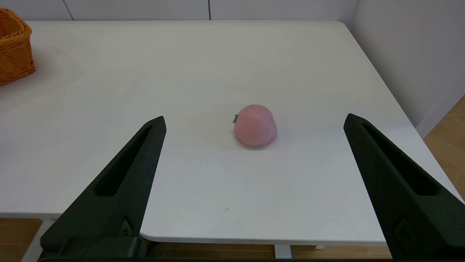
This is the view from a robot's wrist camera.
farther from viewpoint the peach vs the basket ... the basket
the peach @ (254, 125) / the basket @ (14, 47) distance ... 46cm
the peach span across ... 6cm
